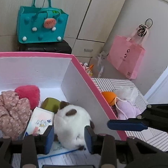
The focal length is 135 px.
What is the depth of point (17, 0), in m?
0.634
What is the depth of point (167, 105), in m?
0.161
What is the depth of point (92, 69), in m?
1.336
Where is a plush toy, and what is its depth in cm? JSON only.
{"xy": [73, 125], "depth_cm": 21.6}
